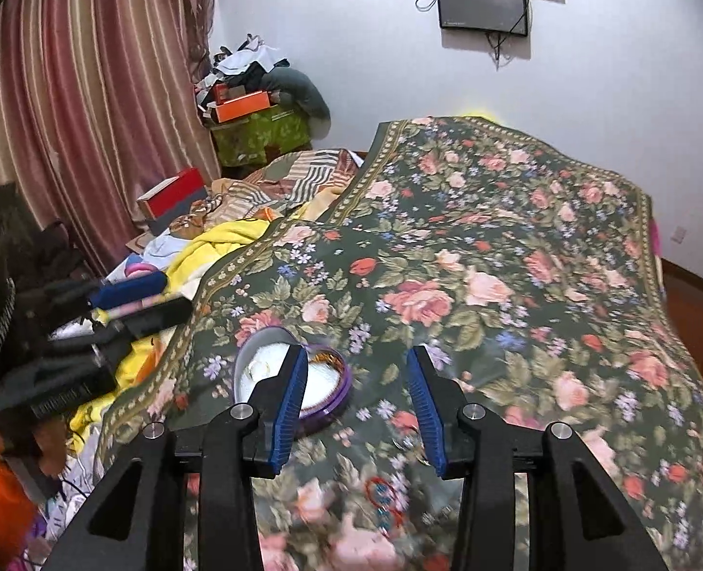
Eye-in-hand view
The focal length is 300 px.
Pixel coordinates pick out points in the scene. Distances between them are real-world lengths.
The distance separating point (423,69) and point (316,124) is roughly seven hundred sixty-eight millimetres.
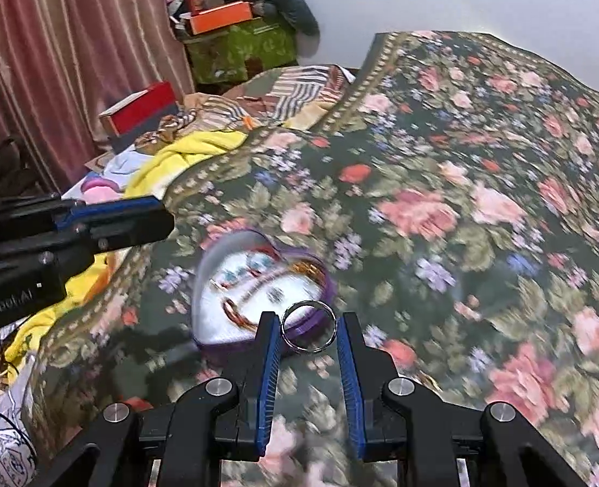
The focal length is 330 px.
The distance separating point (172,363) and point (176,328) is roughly thirty millimetres.
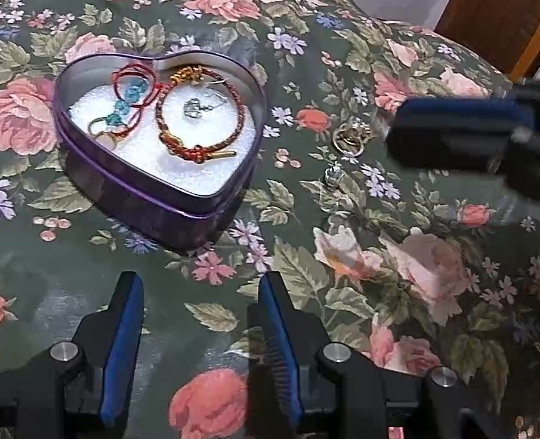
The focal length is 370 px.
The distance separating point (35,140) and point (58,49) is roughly eighty-three millimetres.
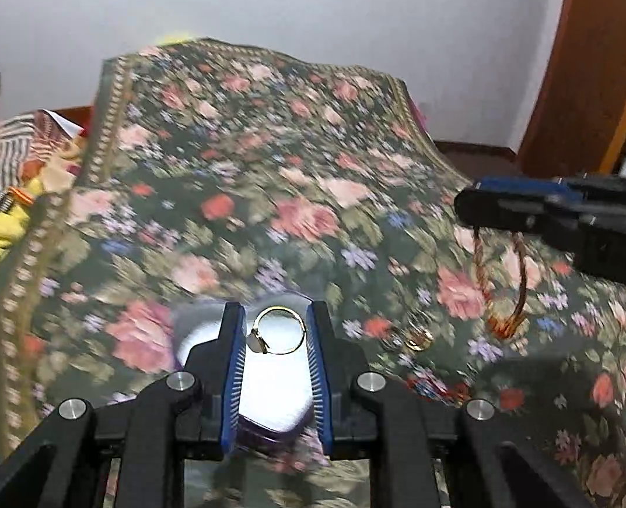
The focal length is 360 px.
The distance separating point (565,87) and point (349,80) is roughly one thousand six hundred ninety-seven millimetres.
